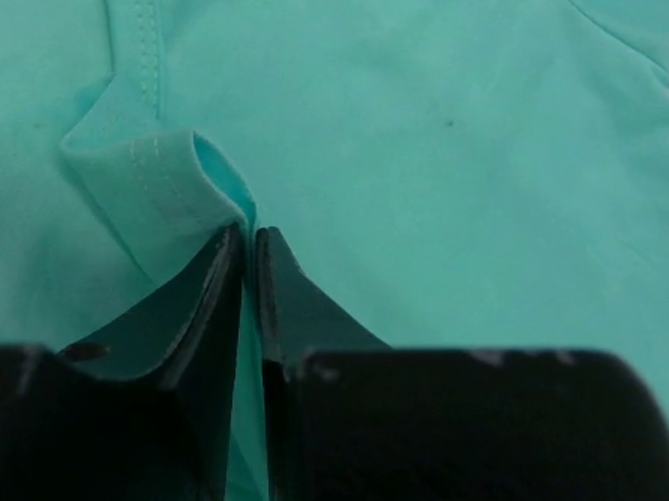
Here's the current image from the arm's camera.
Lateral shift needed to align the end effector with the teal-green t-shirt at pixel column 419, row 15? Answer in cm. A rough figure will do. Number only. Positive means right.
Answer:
+6
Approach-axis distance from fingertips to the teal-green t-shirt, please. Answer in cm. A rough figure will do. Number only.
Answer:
9
